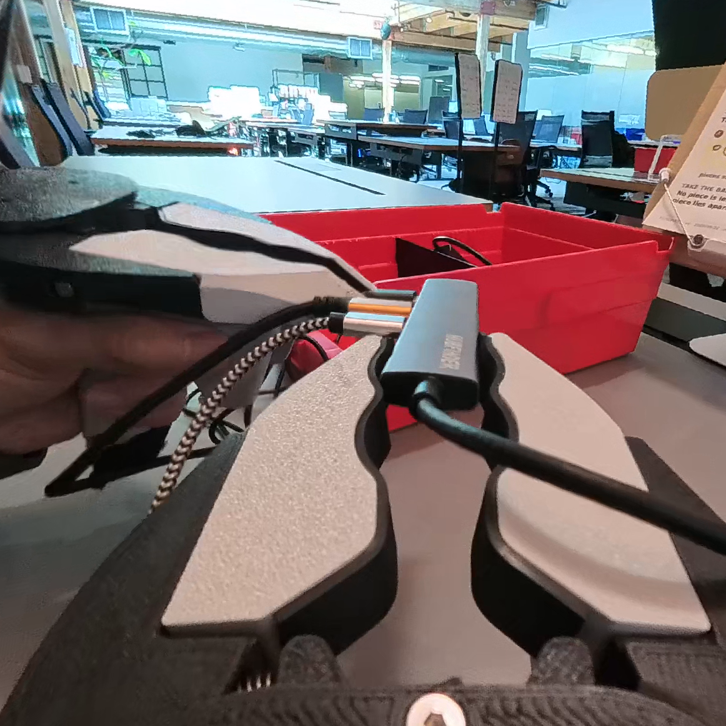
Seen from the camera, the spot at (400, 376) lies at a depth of eleven centimetres.
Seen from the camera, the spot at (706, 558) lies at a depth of six centimetres.
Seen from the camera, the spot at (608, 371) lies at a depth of thirty-nine centimetres.
